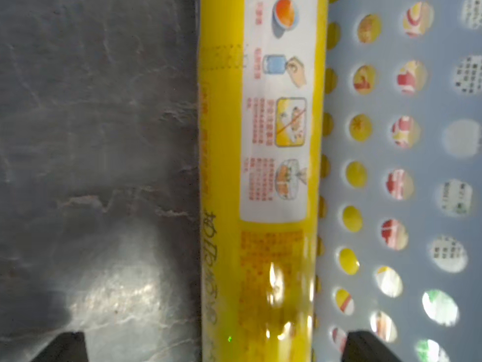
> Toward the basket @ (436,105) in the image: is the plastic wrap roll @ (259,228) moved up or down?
Up
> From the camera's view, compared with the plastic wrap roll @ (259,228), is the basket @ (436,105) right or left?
Right
